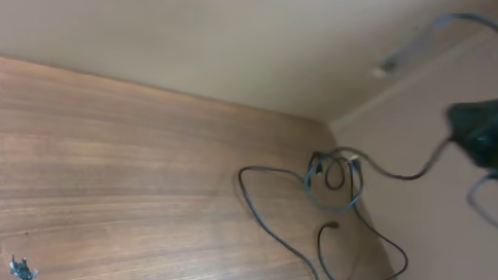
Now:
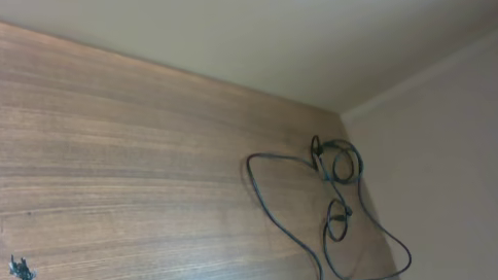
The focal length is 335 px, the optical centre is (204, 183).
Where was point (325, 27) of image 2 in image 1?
[305, 42]
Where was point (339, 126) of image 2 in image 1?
[328, 135]
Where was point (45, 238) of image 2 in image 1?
[43, 256]
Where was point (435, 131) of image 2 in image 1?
[421, 135]
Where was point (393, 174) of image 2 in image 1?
[384, 179]
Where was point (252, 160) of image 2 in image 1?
[244, 173]
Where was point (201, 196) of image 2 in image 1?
[194, 209]
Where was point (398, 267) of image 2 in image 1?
[395, 269]
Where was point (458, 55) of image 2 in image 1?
[436, 62]
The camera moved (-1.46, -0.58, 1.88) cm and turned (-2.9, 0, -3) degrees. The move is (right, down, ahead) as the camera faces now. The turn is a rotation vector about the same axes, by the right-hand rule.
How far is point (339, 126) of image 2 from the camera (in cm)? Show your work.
Match in image 1: (328, 135)
Lens distortion: small
With the camera's turn undone = (328, 135) rotated by (2.9, 0, 3) degrees = (332, 124)
Parallax in x = 332 - 339 = -7 px, too small to triangulate
Estimated depth ≈ 99.2 cm
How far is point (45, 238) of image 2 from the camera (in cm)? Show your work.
Match in image 1: (43, 256)
Lens distortion: small
With the camera's turn undone = (43, 256) rotated by (2.9, 0, 3) degrees = (41, 230)
Parallax in y = 230 - 238 = -8 px, too small to triangulate
Estimated depth ≈ 39.9 cm
